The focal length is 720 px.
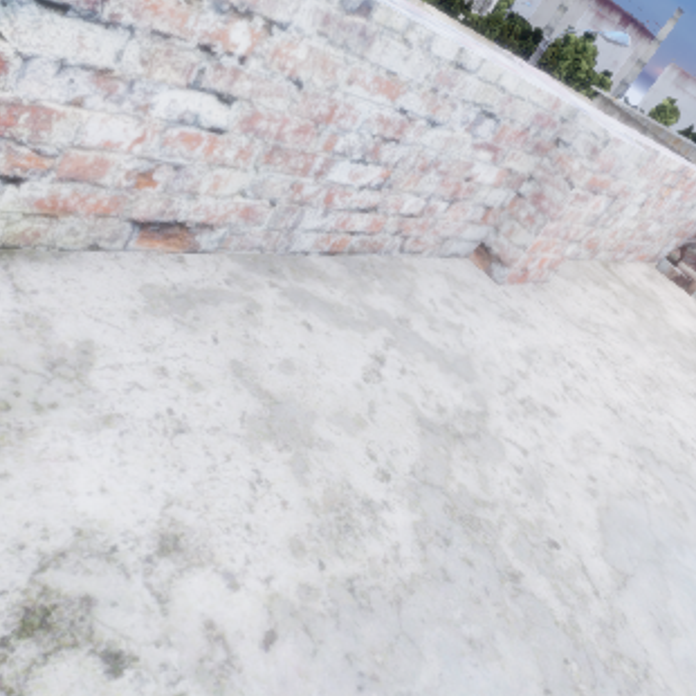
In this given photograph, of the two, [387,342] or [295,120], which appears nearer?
[295,120]

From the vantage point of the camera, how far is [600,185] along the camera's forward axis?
3171 millimetres

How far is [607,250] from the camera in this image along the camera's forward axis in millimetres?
4769

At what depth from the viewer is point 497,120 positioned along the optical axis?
258 cm

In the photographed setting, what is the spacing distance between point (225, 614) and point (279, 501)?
30 cm

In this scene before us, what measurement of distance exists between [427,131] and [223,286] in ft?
2.91

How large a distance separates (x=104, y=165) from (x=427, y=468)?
3.41ft

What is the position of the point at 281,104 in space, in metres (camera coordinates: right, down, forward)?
(-0.16, -0.62, 1.84)

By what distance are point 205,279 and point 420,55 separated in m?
0.89

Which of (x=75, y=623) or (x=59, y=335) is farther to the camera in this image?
(x=59, y=335)

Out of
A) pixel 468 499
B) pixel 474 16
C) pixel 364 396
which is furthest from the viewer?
pixel 474 16

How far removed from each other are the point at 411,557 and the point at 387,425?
0.43 m

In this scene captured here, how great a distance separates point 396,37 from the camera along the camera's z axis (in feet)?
6.34

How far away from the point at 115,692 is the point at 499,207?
8.50 ft

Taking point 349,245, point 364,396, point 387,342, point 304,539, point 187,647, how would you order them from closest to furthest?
point 187,647
point 304,539
point 364,396
point 387,342
point 349,245

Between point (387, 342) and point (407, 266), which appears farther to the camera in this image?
point (407, 266)

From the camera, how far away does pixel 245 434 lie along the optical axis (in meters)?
1.56

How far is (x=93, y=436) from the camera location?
1.34 m

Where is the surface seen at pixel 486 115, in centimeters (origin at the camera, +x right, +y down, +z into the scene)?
(50, -82, 251)

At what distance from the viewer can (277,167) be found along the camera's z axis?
200 centimetres

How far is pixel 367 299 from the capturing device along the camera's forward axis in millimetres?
2397

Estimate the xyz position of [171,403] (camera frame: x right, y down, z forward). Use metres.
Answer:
(-0.36, 0.11, 1.52)

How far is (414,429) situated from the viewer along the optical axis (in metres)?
1.93
